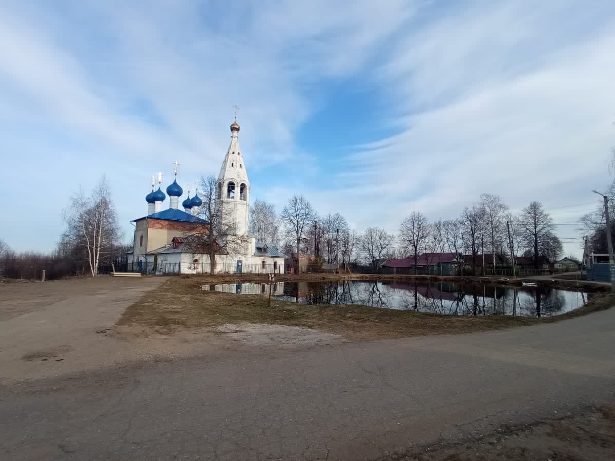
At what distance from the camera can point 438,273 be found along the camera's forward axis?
205 feet

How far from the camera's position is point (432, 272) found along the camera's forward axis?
6289 cm

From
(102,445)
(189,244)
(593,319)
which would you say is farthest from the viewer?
(189,244)

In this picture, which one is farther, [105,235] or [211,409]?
[105,235]

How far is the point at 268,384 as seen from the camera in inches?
190

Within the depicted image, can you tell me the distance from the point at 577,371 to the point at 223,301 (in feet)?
44.4

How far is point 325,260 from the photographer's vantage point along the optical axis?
63.3m

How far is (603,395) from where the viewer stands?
4631mm

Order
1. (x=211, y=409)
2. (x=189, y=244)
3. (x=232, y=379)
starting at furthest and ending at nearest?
1. (x=189, y=244)
2. (x=232, y=379)
3. (x=211, y=409)

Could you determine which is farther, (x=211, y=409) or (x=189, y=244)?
(x=189, y=244)

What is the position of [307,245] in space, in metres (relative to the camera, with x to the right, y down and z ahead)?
(0.01, 2.71, 61.00)

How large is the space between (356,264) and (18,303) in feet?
197

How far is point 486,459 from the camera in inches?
121

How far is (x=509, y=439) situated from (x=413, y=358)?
2877 mm

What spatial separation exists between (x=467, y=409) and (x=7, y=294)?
69.8 feet

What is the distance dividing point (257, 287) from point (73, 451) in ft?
94.4

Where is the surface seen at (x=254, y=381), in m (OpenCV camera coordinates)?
(-0.79, 2.26, 4.96)

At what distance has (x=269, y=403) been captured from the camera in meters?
4.17

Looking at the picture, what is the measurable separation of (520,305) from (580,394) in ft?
62.2

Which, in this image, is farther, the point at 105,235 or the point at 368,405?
the point at 105,235

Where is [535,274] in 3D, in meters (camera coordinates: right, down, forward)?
(38.52, 7.44, 56.72)

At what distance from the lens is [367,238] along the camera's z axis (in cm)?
7985

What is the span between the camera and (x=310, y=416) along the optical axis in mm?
3818
